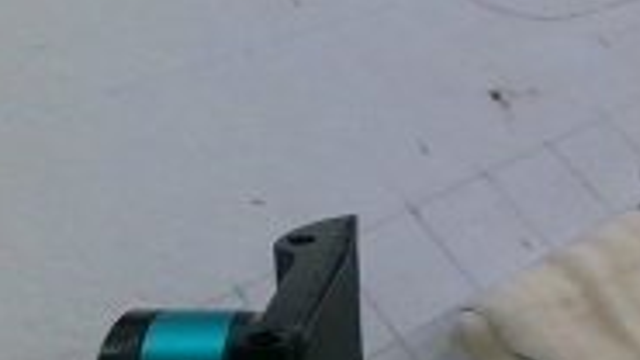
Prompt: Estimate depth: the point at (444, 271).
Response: From where the picture was taken, the point at (444, 271) is about 14.6 cm away.

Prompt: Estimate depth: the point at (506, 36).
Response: From where the picture was taken, the point at (506, 36) is about 19.6 cm away.

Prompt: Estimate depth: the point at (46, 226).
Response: From where the picture was taken, the point at (46, 226) is about 14.8 cm away.

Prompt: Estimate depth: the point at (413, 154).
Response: From where the picture was taken, the point at (413, 154) is about 16.6 cm away.

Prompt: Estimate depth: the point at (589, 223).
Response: From where the picture was taken, the point at (589, 223) is about 15.6 cm away.

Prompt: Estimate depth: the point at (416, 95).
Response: From where the picture was taken, the point at (416, 95) is about 17.8 cm away.

